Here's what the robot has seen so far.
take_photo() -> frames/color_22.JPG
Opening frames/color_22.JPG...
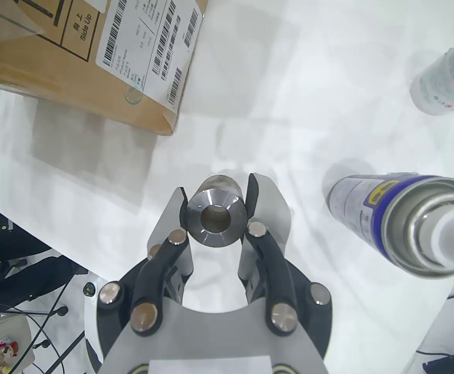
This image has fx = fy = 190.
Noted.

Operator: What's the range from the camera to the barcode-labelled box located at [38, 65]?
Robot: approx. 7.7 centimetres
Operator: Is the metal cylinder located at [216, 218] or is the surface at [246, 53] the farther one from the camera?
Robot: the surface at [246, 53]
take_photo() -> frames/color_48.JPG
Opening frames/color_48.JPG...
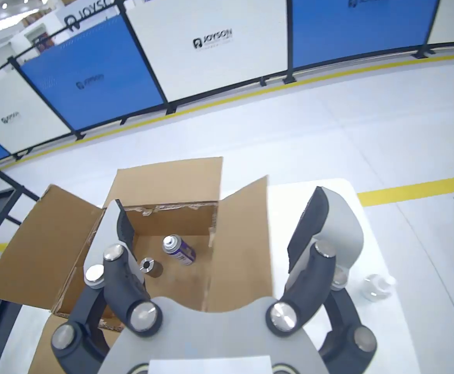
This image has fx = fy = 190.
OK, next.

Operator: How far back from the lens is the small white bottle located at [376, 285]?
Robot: approx. 29.1 centimetres
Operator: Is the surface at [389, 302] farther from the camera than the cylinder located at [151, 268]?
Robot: no
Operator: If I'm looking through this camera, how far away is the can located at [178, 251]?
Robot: approx. 42.0 centimetres
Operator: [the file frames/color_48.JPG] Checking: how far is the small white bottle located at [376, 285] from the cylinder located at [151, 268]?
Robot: approx. 44.4 centimetres
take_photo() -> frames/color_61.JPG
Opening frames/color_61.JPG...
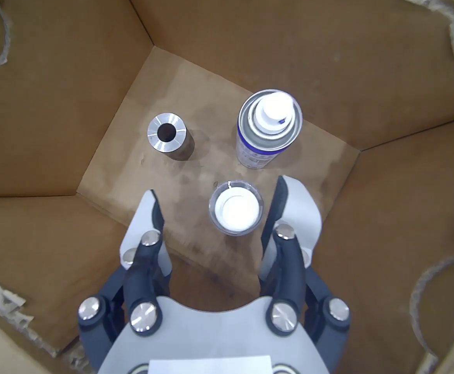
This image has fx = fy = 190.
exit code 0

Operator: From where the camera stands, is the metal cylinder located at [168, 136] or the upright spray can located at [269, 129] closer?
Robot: the upright spray can
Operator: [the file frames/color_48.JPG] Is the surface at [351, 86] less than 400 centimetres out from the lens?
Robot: yes
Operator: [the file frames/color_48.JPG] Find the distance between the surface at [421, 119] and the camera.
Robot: approx. 139.3 centimetres
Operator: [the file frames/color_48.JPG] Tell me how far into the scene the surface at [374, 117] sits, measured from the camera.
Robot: approx. 152.0 centimetres
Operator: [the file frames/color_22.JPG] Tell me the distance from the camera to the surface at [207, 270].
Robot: approx. 21.1 centimetres
